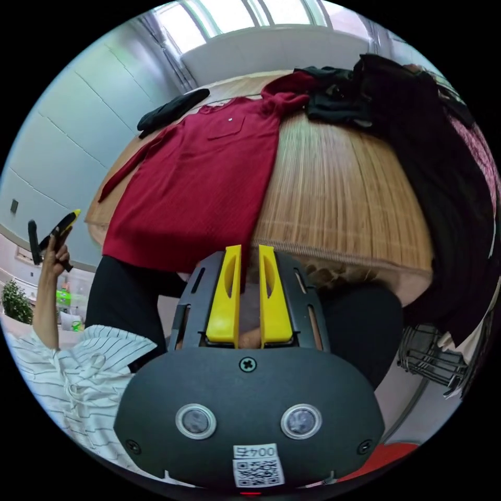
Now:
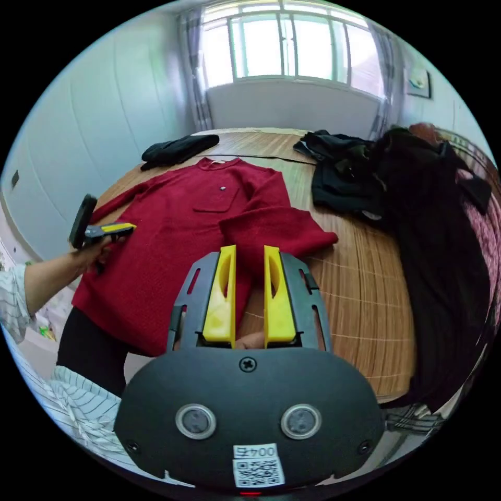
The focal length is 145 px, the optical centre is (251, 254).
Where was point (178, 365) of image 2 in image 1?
on the gripper
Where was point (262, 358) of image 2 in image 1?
on the gripper
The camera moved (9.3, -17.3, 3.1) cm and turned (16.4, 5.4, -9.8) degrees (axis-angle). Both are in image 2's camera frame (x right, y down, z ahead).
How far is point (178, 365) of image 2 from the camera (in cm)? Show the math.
Same point in image 1: it moves with the camera, so can't triangulate
Depth ≈ 4.2 cm
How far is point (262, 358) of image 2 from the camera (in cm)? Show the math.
Same point in image 1: it moves with the camera, so can't triangulate
Depth ≈ 4.6 cm
